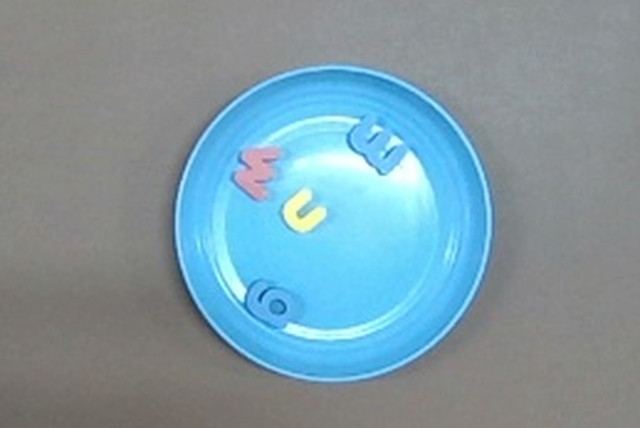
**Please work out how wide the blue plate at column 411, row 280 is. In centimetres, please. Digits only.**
19.9

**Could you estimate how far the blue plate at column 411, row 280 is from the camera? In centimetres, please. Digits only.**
61.8

